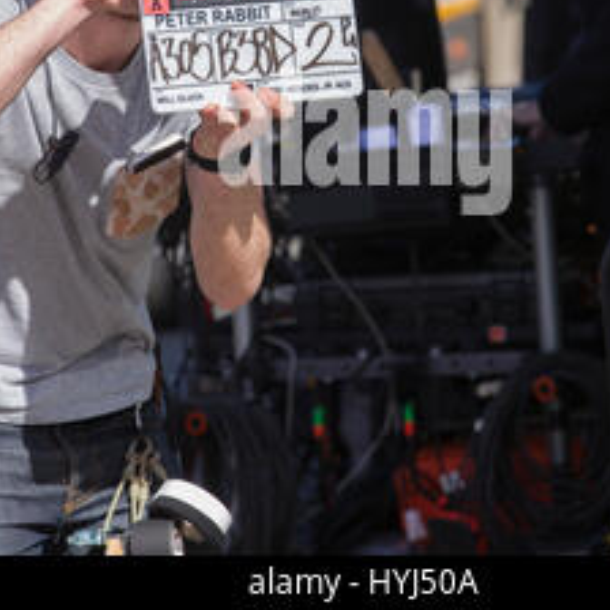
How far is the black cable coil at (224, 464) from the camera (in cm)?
953.5
